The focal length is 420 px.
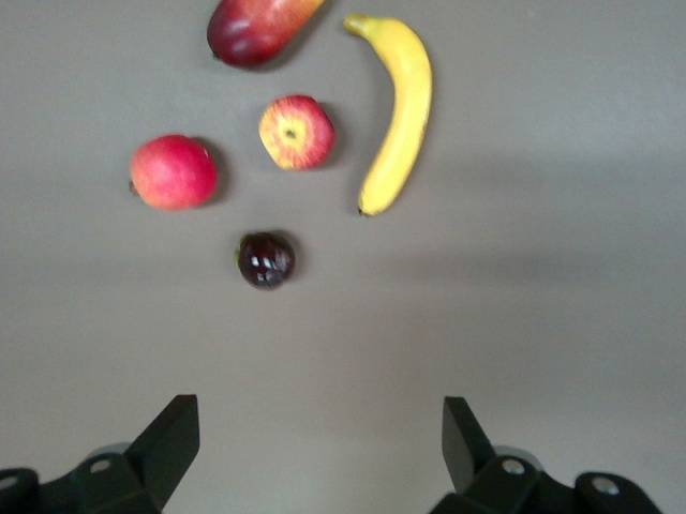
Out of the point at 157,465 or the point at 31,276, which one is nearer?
the point at 157,465

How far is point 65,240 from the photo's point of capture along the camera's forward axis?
48.3 cm

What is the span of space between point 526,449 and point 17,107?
710 mm

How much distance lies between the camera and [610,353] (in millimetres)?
474

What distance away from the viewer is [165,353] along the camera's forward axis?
516 millimetres

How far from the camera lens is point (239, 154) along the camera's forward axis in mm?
445

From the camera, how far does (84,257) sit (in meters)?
0.488

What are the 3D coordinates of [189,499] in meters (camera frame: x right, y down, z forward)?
(-0.221, 0.334, 0.577)

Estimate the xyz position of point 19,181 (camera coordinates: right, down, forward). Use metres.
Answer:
(-0.371, -0.091, 0.468)

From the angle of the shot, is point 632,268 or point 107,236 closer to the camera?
point 632,268

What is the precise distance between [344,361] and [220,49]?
1.171ft

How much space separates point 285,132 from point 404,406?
1.150 feet

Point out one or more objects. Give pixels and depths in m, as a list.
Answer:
- dark plum (265, 259): 0.421 m
- streaked red apple (295, 132): 0.375 m
- red-yellow mango (255, 27): 0.362 m
- plain pinkish-red fruit (173, 171): 0.386 m
- yellow banana (400, 106): 0.387 m

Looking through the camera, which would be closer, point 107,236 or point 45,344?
point 107,236

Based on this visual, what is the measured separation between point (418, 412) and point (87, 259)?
0.440 metres

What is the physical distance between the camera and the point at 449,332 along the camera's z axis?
1.581ft

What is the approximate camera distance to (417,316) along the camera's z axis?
0.479 metres

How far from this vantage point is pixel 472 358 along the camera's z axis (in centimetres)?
48.8
